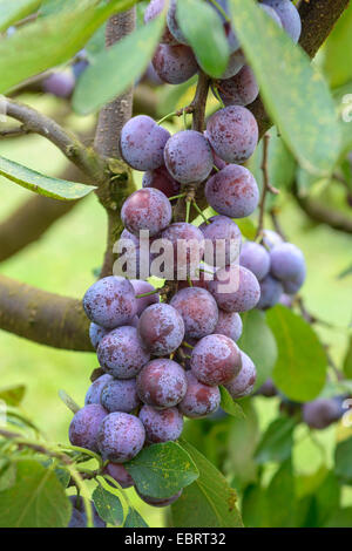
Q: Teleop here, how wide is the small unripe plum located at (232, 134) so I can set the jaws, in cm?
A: 2.7 cm
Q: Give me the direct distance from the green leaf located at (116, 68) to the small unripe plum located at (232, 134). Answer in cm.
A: 13.3 cm
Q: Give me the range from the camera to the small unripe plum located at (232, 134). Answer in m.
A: 0.524 m
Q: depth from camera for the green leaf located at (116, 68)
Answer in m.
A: 0.403 m
